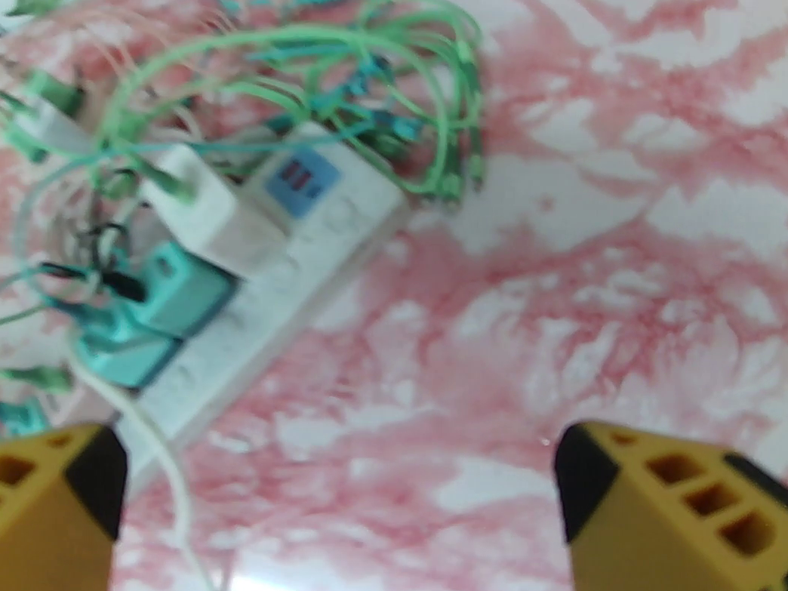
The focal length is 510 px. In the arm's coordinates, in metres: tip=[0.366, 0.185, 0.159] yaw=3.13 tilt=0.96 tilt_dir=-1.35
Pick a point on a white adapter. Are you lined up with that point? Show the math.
White adapter: at (213, 209)
Where the gripper would land if lowered straight down: (447, 452)
Error right in the picture ≈ -0.081 m
Error up in the picture ≈ 0.103 m
Picture right, in the arm's axes = (cos(yaw), sin(yaw)) = (cos(3.13), sin(3.13)) = (-1.000, 0.012)
Picture up, in the arm's axes = (-sin(yaw), cos(yaw)) = (-0.012, -1.000)
Move = error right · picture right + error up · picture up = -0.081 · (-1.000, 0.012) + 0.103 · (-0.012, -1.000) = (0.080, -0.104) m
Goal = tip + move = (0.366, 0.185) + (0.080, -0.104) = (0.446, 0.081) m
Length of the move = √(0.080² + (-0.104)²) = 0.131 m
Lined up (within 0.02 m)? 0.131 ≥ 0.02, so no
